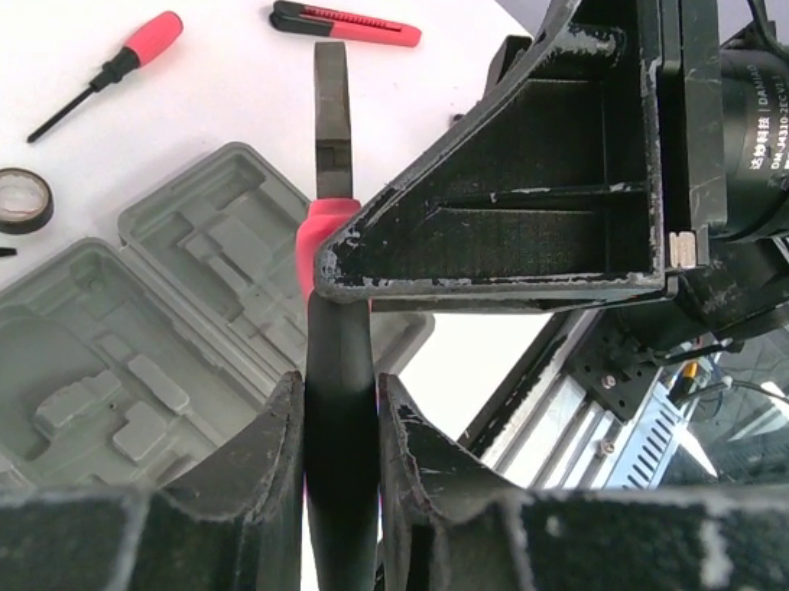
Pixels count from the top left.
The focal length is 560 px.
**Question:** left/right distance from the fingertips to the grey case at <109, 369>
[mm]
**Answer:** 140 to the left

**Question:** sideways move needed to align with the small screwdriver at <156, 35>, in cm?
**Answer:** 14.7 to the left

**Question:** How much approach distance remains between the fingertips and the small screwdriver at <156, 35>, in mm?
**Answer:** 365

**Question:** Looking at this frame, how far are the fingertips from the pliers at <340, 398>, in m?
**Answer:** 0.015

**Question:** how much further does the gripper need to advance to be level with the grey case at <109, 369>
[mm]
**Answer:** 107

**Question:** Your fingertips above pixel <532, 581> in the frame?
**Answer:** yes

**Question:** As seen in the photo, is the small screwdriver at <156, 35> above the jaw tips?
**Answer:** yes

